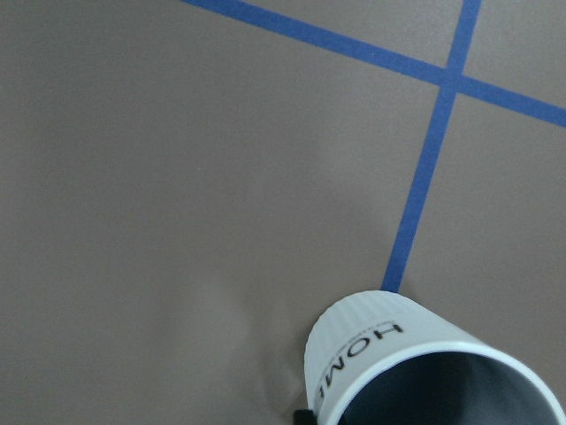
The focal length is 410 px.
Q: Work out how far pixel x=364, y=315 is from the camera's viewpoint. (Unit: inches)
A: Roughly 7.1in from the viewpoint.
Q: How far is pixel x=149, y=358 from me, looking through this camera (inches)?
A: It's about 8.4in away.
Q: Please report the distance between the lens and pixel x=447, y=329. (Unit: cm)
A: Around 16.4cm.
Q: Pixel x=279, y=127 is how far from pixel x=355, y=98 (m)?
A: Close to 0.043m.
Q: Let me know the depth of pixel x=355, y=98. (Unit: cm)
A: I'd say 22.0cm.
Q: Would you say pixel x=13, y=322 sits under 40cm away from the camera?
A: yes
